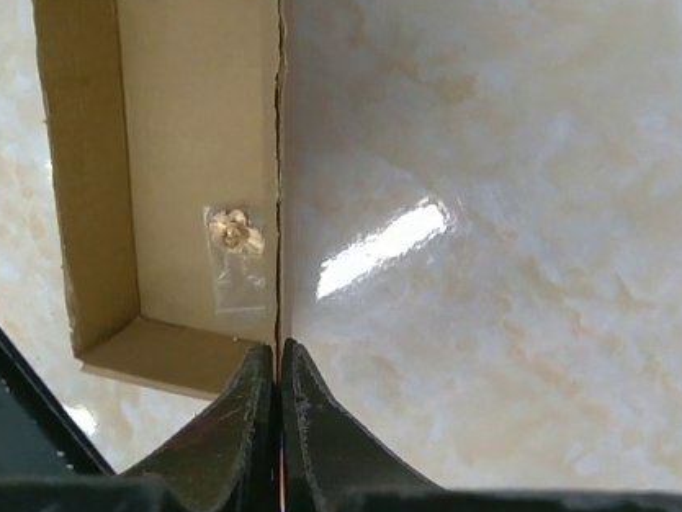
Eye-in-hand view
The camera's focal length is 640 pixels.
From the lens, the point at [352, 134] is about 31.4 cm away.
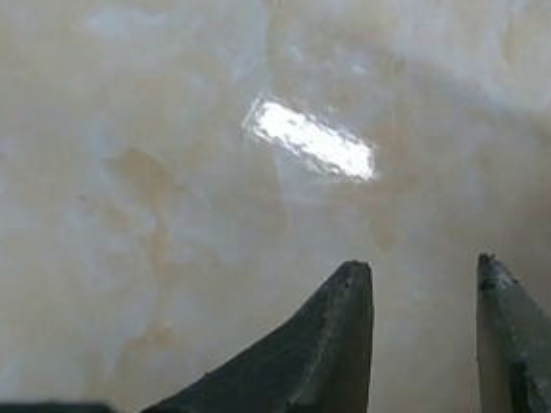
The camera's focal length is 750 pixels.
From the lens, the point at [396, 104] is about 27.3 cm away.
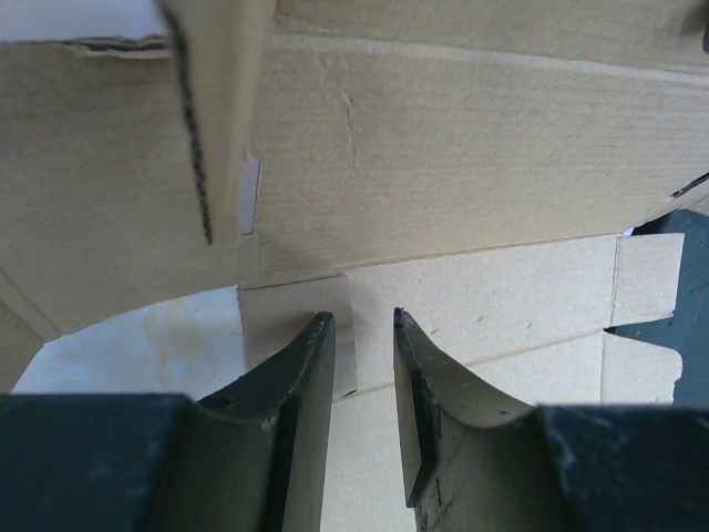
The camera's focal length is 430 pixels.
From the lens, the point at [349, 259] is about 15.3 cm away.
